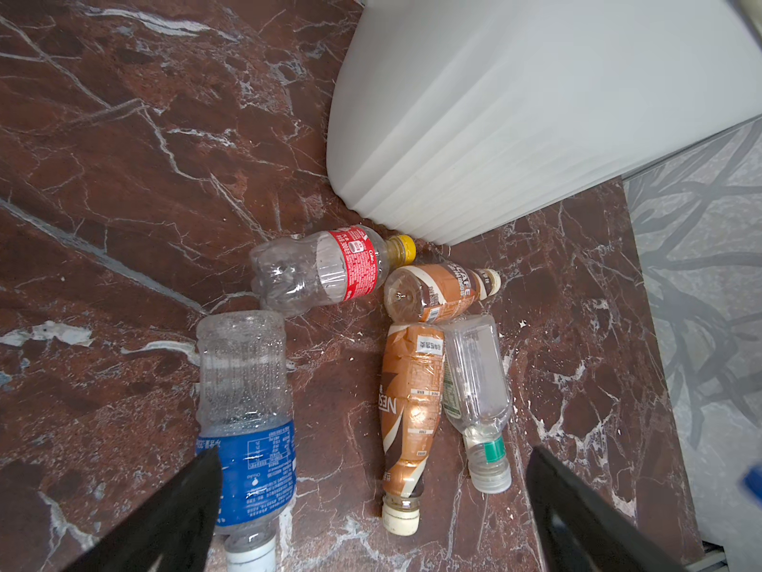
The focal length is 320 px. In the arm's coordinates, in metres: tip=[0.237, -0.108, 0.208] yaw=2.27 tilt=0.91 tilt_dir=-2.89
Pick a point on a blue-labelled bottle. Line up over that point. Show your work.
Blue-labelled bottle: pixel (246, 394)
Where the gripper would land: (267, 435)
Error right in the image ≈ -0.015 m
Error up in the image ≈ 0.023 m
Image right, in the arm's axes = (cos(yaw), sin(yaw)) = (cos(2.27), sin(2.27)) = (-0.644, 0.765)
Image up, in the arm's axes = (-sin(yaw), cos(yaw)) = (-0.765, -0.644)
Move = error right × image right + error up × image up = -0.015 × (-0.644, 0.765) + 0.023 × (-0.765, -0.644) = (-0.008, -0.026) m
Goal = tip + move = (0.237, -0.108) + (-0.008, -0.026) = (0.229, -0.134) m
Length of the move = √((-0.008)² + (-0.026)²) = 0.027 m
Already lined up (within 0.02 m)? 0.027 ≥ 0.02, so no
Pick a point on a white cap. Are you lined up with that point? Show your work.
White cap: pixel (402, 521)
Where the gripper would land: (267, 435)
Error right in the image ≈ 0.123 m
Error up in the image ≈ -0.071 m
Image right, in the arm's axes = (cos(yaw), sin(yaw)) = (cos(2.27), sin(2.27)) = (-0.644, 0.765)
Image up, in the arm's axes = (-sin(yaw), cos(yaw)) = (-0.765, -0.644)
Move = error right × image right + error up × image up = 0.123 × (-0.644, 0.765) + (-0.071) × (-0.765, -0.644) = (-0.025, 0.140) m
Goal = tip + move = (0.237, -0.108) + (-0.025, 0.140) = (0.212, 0.032) m
Length of the move = √((-0.025)² + 0.140²) = 0.142 m
Lined up (within 0.02 m)? 0.142 ≥ 0.02, so no
